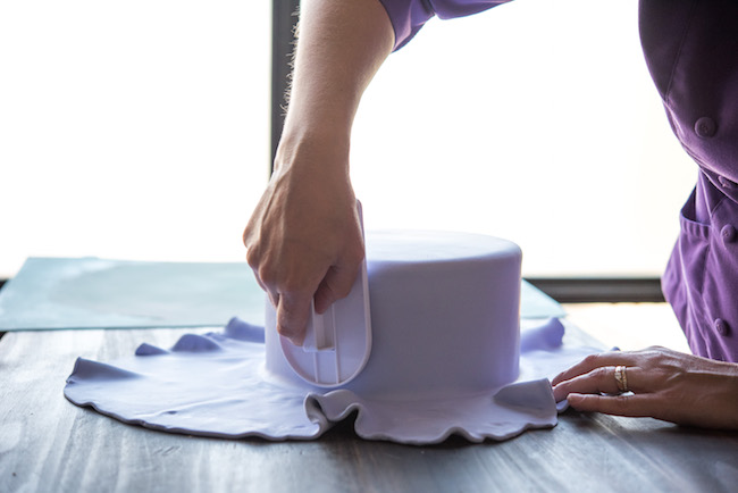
**Question:** Tell me the distance from the viewpoint to the cake at (432, 317).
**Answer:** 94.9 centimeters

**Question:** What is the longest dimension of the cake at (432, 317)?
**Answer:** 21.0 centimeters

